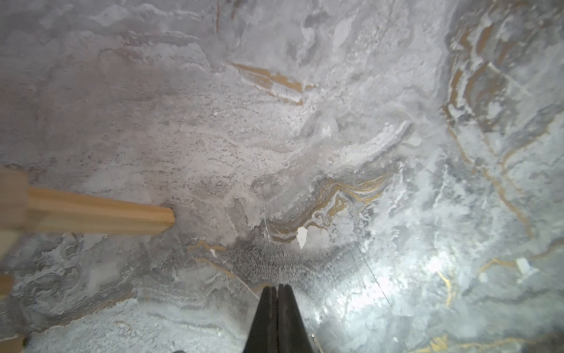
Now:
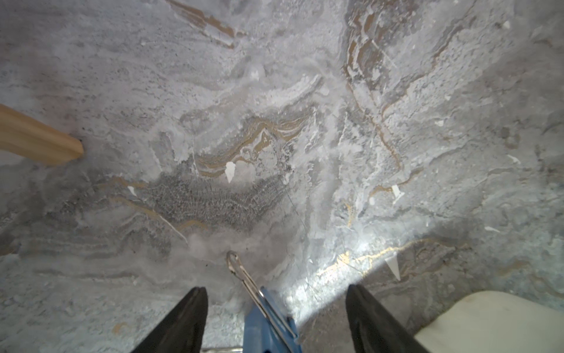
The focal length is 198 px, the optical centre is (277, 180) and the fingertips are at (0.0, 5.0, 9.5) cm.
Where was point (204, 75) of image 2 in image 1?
[272, 138]
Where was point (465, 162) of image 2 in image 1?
out of view
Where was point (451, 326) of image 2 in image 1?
out of view
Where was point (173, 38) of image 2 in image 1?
[241, 104]
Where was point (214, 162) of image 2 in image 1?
[285, 227]
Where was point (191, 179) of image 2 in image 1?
[264, 244]
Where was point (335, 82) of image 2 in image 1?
[431, 128]
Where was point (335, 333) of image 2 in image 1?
out of view
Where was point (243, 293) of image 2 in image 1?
out of view
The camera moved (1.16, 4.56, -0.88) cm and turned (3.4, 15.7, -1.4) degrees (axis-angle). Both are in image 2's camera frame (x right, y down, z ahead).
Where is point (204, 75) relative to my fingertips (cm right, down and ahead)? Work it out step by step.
Match in image 1: (272, 138)
Lens distortion: small
Corrected for the turn = (272, 138) rotated by (-3.4, -15.7, 1.4) degrees = (217, 148)
Shift in y = 148 − 75 = 73 px
Pixels from centre = 148 − 180 = -32 px
Depth = (focal length × move down − pixels from centre × move ahead) / shift = (198 × 4.56 − (-32) × (-0.88)) / 73 = (902.88 − 28.16) / 73 = 874.72 / 73 = 12.0 cm
Right of the camera ≈ -4.4 cm
Down from the camera ≈ -5.9 cm
From the fingertips = (right, down, depth) − fingertips = (-4.4, -5.9, 12.0) − (0.0, 5.0, 9.5) = (-4.4, -10.9, 2.5) cm
Between the fingers? no
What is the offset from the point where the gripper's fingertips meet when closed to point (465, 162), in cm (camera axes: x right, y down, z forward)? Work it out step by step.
Match in image 1: out of view, so can't triangulate
Depth by eye ≈ 15.0 cm
Right of the camera ≈ 14.3 cm
Down from the camera ≈ -1.2 cm
From the fingertips = (right, down, depth) − fingertips = (14.3, -1.2, 15.0) − (0.0, 5.0, 9.5) = (14.3, -6.2, 5.5) cm
Between the fingers? no
